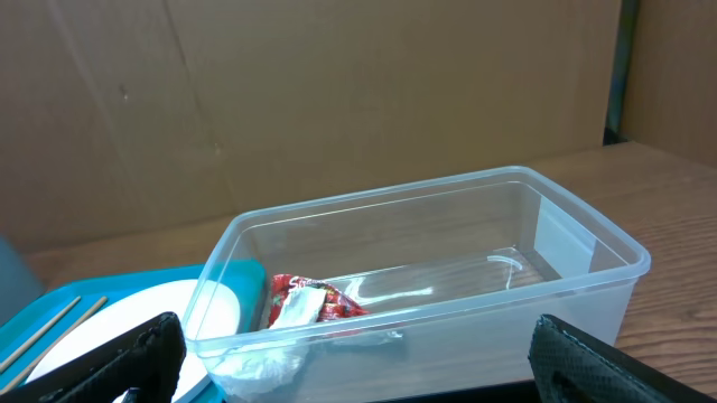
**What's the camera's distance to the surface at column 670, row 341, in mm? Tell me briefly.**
That's 283 millimeters.

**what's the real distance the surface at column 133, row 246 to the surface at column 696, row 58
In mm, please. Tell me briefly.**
About 902 millimeters, straight-line.

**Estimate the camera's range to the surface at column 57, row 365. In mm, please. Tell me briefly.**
Roughly 337 millimeters.

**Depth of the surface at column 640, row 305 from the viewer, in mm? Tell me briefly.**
Around 320 millimeters.

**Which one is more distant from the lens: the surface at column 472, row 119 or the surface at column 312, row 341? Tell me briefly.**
That's the surface at column 472, row 119.

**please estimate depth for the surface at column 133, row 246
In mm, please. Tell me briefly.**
590 millimeters or so.

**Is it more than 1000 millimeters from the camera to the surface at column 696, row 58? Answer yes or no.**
No.

